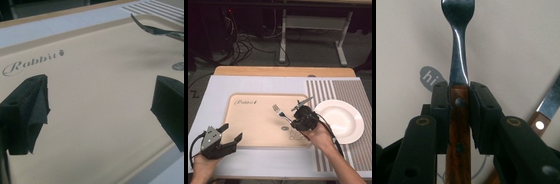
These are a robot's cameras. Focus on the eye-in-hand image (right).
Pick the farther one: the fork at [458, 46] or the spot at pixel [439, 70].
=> spot at pixel [439, 70]
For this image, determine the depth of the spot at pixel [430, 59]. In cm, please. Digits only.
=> 15.0
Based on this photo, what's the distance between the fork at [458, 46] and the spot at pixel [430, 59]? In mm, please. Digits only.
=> 60
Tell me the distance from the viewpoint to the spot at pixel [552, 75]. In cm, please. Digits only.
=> 15.6
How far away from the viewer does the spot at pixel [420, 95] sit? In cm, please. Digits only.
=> 14.2
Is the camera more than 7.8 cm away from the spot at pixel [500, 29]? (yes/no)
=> Yes.
